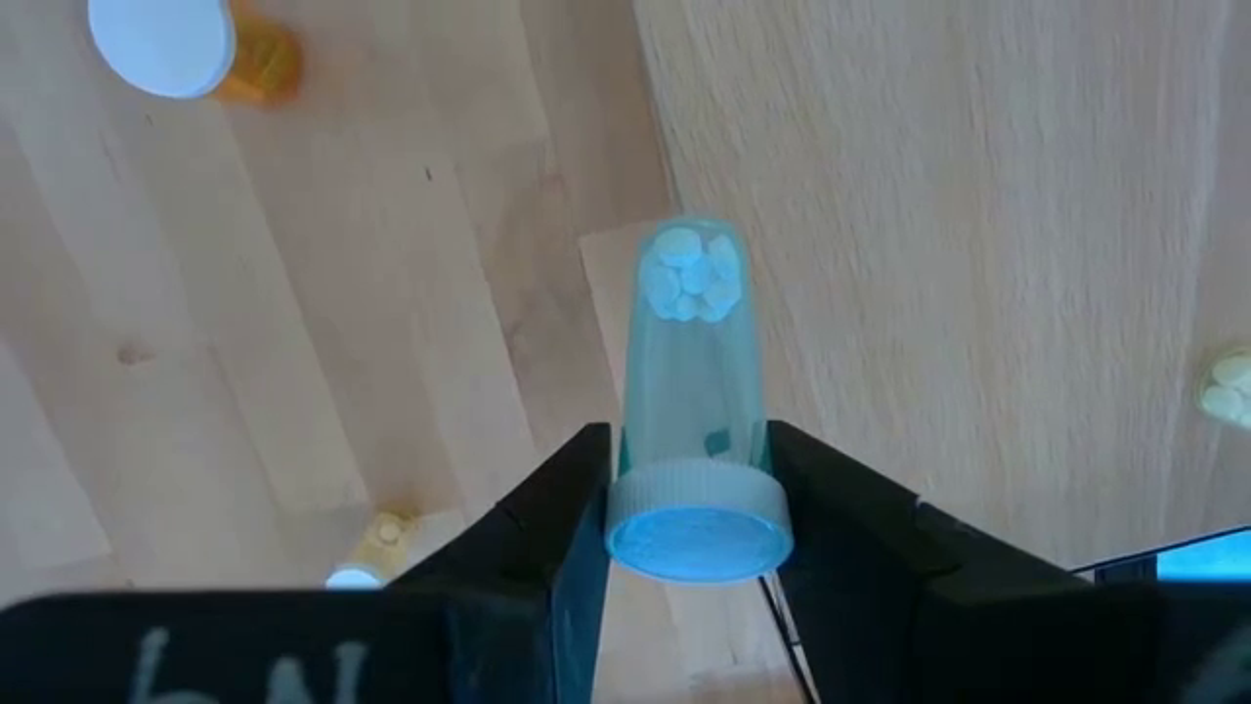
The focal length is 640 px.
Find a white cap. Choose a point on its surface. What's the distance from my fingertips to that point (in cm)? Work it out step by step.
Where the fingertips would meet: pixel (682, 459), depth ~ 10.9 cm
White cap: pixel (163, 38), depth ~ 21.9 cm
Forward = object depth - fingertip depth = 21.9 - 10.9 = 11.0 cm
Right of the fingertips ~ -17.0 cm
Down from the fingertips ~ -12.7 cm
Distance = sqrt(forward**2 + right**2 + down**2) = sqrt(11.0**2 + (-17.0)**2 + (-12.7)**2) = 23.9 cm
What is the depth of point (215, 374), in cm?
31.6
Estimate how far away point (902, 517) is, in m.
0.071
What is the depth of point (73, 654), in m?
0.036
